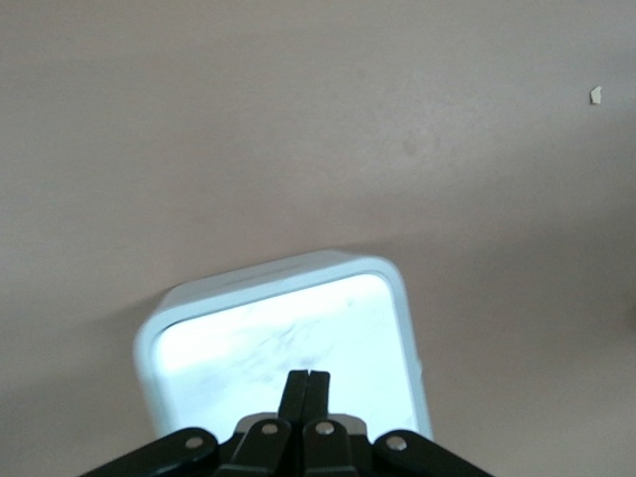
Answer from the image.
Comparing how far the lid seen at <252, 344> and the surface at <544, 276> are from the camera, the farther is the surface at <544, 276>.
Between the surface at <190, 140> and the surface at <464, 129>, the greater distance from the camera belongs to the surface at <464, 129>.
Of the surface at <93, 452> and the surface at <470, 0>, the one farther from the camera is the surface at <470, 0>.
